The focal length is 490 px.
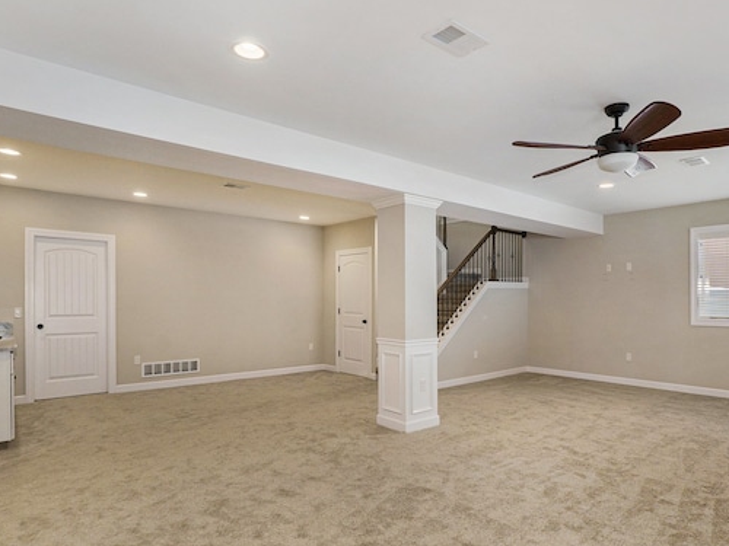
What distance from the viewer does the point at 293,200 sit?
6495mm

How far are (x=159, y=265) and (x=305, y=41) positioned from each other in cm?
541

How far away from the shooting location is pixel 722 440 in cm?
416

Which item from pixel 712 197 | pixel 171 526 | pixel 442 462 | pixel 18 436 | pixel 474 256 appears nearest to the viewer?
pixel 171 526

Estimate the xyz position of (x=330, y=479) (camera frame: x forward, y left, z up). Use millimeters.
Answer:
(3483, 240, -1487)

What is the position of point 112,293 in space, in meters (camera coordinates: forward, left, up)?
(6.79, 3.34, -0.28)

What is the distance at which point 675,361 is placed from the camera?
21.0 feet

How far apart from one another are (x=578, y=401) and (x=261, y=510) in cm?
434

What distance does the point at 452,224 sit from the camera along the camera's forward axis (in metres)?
11.0

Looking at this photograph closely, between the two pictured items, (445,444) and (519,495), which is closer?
(519,495)

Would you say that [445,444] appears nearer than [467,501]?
No

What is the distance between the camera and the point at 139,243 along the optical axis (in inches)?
277

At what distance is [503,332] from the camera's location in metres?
7.80

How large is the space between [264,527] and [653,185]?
17.3 feet

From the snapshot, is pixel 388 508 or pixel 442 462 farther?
pixel 442 462

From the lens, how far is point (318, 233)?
8769mm

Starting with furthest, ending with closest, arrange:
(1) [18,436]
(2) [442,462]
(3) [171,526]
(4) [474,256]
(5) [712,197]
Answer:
(4) [474,256] > (5) [712,197] > (1) [18,436] > (2) [442,462] > (3) [171,526]

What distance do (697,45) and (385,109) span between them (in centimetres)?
185

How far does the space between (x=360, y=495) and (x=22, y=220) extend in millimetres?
5565

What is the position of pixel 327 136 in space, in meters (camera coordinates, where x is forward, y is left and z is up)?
(3.97, 0.29, 1.10)

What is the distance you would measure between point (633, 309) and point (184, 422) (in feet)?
20.2

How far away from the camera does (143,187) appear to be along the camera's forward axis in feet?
19.7

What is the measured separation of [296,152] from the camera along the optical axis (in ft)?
12.8
